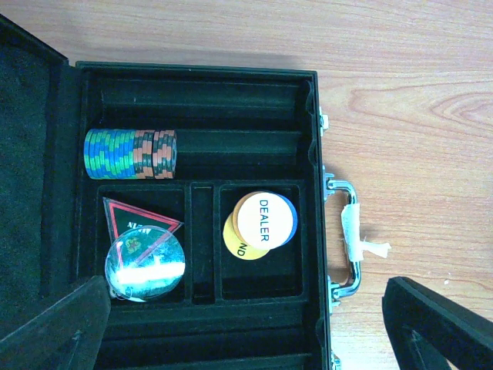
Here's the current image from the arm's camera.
### Looking at the gripper, is the white DEALER disc seen at <264, 218> off to its left or its right?
right

### Vertically, in the gripper's view, how far is the lid seen at <31, 154> from the jaws' center line, in cm?
up 0.2 centimetres

### In 3D, how far are the fingertips from the dark triangular token seen at <139, 218>, in cm?
about 17.8 centimetres

### How far left/right must the TCP travel to sit in line with the lid seen at <31, 154>, in cm?
left 15.4 centimetres

